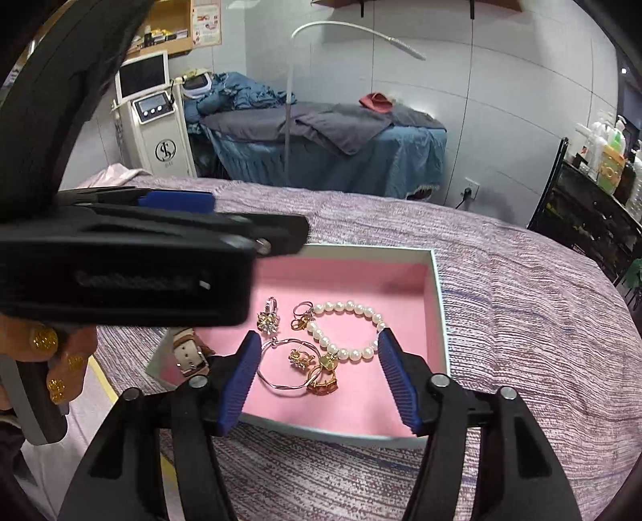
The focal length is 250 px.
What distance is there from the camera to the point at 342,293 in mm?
231

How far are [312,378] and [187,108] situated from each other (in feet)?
6.76

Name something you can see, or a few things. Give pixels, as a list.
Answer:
- silver bangle (287, 367)
- gold ring (324, 386)
- pearl bracelet (349, 321)

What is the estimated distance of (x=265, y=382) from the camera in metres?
0.17

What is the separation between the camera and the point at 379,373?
0.559 ft

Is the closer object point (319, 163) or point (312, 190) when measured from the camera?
point (319, 163)

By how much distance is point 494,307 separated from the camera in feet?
0.63

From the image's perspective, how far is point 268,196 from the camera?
15.93 inches

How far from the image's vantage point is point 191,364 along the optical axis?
5.21 inches

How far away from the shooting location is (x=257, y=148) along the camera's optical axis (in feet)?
3.29

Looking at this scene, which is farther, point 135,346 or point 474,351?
point 135,346

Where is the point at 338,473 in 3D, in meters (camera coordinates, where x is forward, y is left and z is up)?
(0.118, -0.011, -0.132)

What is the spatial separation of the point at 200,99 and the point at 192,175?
2.337 feet

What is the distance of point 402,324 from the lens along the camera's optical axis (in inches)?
7.80

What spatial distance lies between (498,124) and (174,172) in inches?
68.65

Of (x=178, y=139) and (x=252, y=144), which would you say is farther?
(x=178, y=139)

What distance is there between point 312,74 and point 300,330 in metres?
1.90

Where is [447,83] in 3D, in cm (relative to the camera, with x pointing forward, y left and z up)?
(80.7, -61.2, 90.1)
